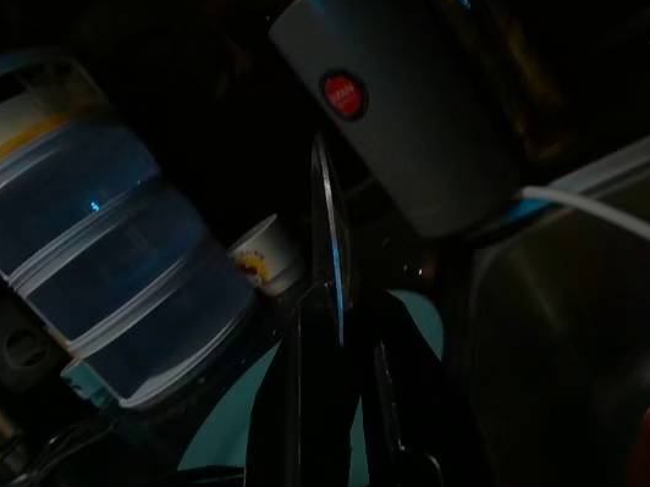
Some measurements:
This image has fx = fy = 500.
**depth from camera for the spot at pixel (84, 291)
(Unit: cm) Number only.**
53.4

**Estimate depth: the spot at pixel (183, 210). (Unit: cm) Number only.**
60.8

**Is it the case that the spot at pixel (309, 68) is closer to the camera than the spot at pixel (82, 239)? Return a boolean.**
True

